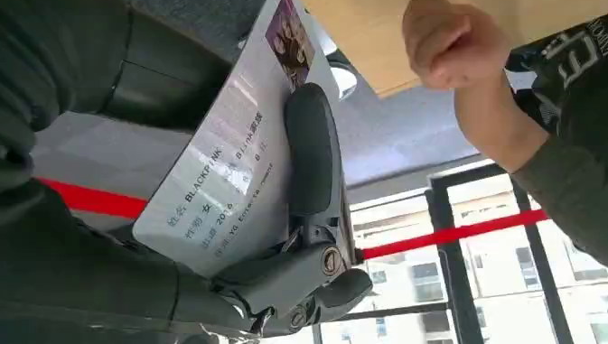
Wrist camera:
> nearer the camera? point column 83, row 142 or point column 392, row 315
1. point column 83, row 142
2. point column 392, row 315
1
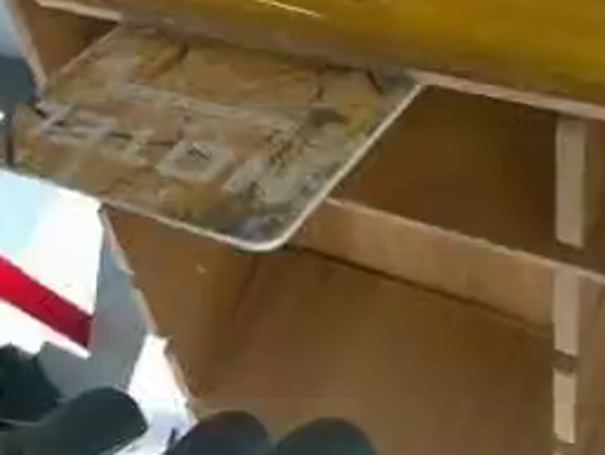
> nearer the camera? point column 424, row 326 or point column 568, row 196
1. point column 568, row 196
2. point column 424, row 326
1
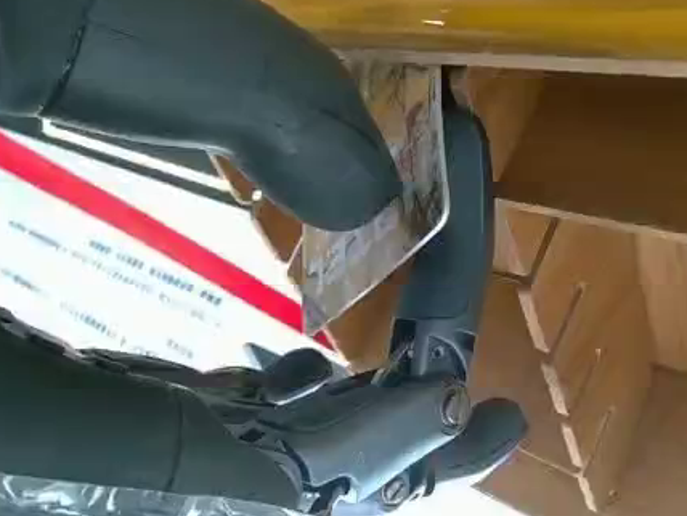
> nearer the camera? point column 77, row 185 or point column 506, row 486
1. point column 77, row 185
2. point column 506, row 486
2
